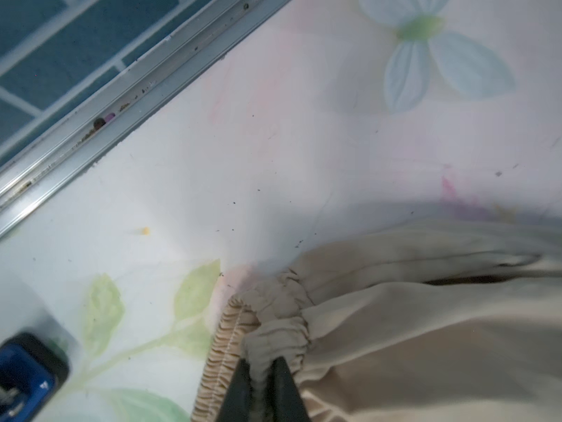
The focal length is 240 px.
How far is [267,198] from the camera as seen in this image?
0.146m

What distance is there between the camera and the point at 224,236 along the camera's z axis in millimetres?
140

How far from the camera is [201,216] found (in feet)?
0.455

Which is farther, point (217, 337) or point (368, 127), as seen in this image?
point (368, 127)

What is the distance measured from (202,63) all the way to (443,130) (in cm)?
15.8

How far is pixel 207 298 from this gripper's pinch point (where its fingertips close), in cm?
5.9

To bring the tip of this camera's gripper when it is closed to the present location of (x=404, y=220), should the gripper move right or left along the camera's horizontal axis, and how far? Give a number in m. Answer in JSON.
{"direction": "right", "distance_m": 0.087}

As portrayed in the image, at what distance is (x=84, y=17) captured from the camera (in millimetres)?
139

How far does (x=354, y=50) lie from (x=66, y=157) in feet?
0.607

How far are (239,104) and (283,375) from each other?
0.444 ft

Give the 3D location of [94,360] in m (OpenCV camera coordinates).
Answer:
(-0.109, 0.081, 0.123)

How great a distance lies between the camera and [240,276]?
0.458 ft

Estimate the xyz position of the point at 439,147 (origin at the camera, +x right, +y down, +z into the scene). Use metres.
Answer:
(0.101, -0.037, 0.165)

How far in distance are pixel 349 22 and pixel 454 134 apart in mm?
94

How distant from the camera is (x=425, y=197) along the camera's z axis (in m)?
0.161

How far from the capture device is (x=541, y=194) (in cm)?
17.4

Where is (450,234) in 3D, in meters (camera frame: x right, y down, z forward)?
(0.095, 0.013, 0.143)

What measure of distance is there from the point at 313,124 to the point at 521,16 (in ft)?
0.502

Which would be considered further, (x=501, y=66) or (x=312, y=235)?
(x=501, y=66)

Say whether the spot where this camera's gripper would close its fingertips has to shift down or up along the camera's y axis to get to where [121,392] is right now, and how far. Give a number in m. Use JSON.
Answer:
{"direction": "down", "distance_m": 0.042}

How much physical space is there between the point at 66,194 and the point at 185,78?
3.76 inches

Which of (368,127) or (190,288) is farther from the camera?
(368,127)

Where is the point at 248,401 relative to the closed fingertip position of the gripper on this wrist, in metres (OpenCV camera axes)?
(-0.001, -0.001, -0.019)

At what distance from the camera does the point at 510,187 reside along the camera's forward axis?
171 millimetres

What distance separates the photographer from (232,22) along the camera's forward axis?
15.2 cm
